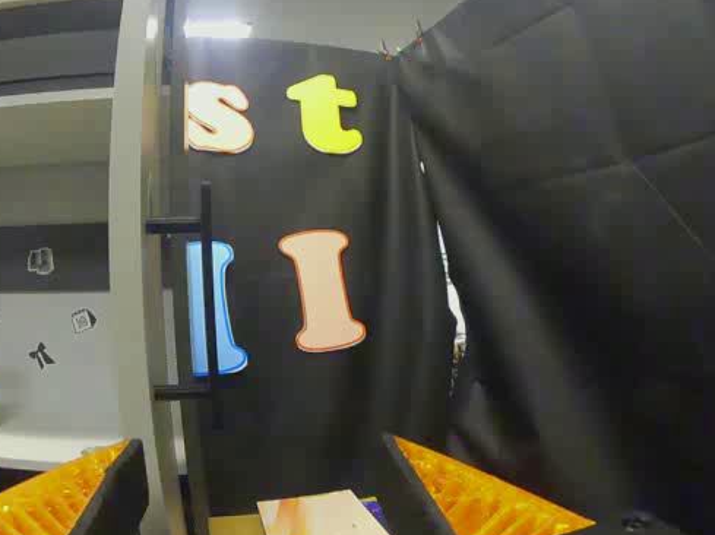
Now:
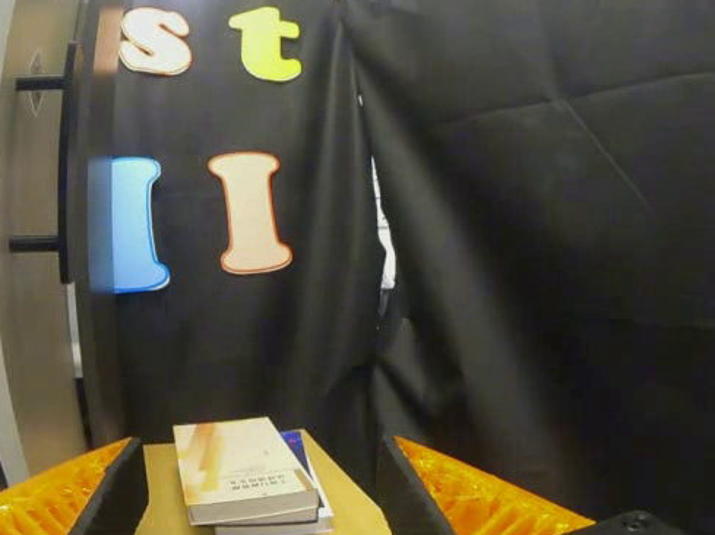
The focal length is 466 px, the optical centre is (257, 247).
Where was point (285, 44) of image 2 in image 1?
[344, 114]
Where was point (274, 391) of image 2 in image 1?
[352, 462]
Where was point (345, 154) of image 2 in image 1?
[411, 224]
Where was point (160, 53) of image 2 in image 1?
[222, 130]
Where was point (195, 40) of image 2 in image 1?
[255, 114]
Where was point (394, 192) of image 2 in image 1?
[461, 259]
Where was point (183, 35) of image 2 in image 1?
[243, 110]
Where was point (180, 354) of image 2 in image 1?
[261, 431]
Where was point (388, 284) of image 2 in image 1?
[459, 351]
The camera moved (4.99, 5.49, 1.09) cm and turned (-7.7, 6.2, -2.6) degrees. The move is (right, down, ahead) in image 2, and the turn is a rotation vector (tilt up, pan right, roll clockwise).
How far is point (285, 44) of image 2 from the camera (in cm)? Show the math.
In image 1: (344, 114)
Lens distortion: too large to triangulate
Estimated depth ≈ 110.4 cm
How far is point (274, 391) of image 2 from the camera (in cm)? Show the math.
In image 1: (352, 462)
Lens distortion: too large to triangulate
Estimated depth ≈ 99.0 cm
